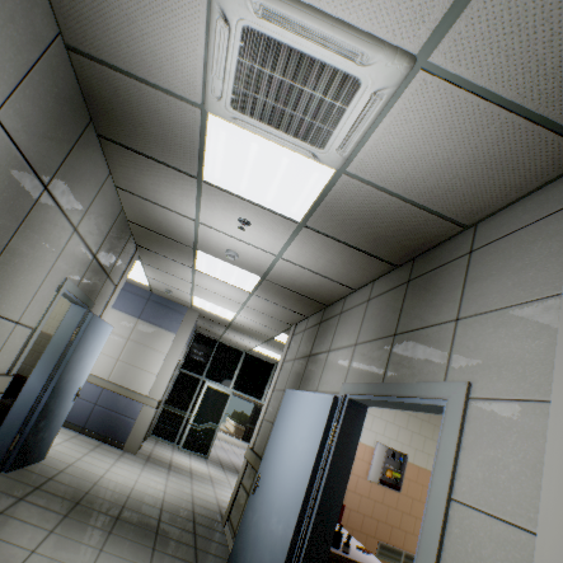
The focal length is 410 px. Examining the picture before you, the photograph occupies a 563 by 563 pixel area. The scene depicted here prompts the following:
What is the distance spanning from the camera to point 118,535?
455cm

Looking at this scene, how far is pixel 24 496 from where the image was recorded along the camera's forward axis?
4526 mm

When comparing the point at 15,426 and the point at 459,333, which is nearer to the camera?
the point at 459,333

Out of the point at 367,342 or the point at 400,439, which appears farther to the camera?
the point at 400,439

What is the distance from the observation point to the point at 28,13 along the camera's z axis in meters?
2.11

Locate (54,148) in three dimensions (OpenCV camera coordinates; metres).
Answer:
(-1.72, -1.01, 2.95)

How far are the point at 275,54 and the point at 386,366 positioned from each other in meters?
2.39

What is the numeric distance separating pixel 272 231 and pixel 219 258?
1.61 m

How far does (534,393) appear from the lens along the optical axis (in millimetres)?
1822

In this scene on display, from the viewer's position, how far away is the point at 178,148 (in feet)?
10.5

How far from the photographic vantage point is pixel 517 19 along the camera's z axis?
1.49 metres

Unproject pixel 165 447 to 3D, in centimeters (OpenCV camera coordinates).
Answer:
(-314, 444, 1128)

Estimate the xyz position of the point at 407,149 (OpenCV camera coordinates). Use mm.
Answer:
(730, -779, 2337)

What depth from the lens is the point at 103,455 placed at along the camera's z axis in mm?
7681

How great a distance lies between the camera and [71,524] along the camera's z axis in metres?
4.34

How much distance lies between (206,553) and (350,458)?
269 centimetres

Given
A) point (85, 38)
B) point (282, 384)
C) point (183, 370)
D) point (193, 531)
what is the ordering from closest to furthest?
point (85, 38)
point (193, 531)
point (282, 384)
point (183, 370)

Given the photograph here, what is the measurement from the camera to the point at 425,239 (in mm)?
3194

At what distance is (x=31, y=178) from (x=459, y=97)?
111 inches

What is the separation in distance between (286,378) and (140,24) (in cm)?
529

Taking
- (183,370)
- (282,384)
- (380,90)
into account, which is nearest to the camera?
(380,90)

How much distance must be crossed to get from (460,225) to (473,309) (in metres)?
0.70

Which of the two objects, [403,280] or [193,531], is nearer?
[403,280]
